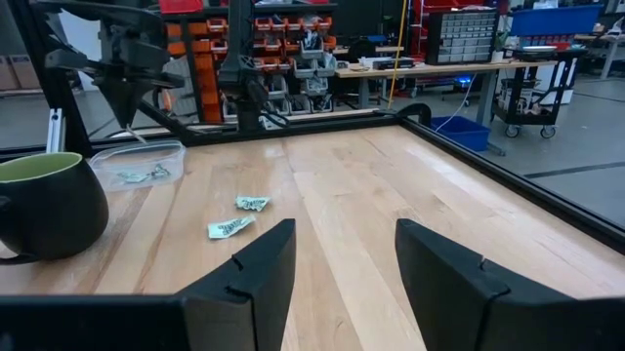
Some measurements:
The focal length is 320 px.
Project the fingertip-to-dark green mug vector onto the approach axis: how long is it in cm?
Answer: 19.8 centimetres
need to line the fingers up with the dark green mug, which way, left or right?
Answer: left
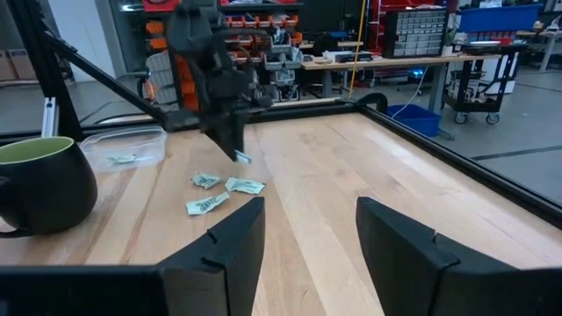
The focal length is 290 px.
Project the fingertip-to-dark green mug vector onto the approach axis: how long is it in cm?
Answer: 19.8 centimetres
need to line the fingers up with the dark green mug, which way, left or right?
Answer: left
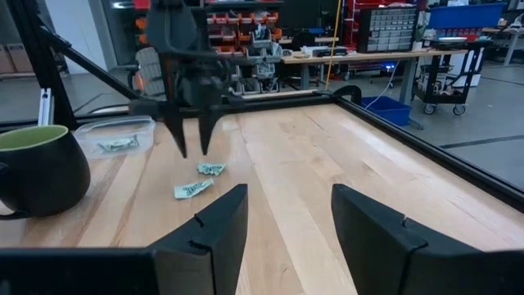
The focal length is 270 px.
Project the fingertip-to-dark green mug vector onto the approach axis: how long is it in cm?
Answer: 19.8 centimetres
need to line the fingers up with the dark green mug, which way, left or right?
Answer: left
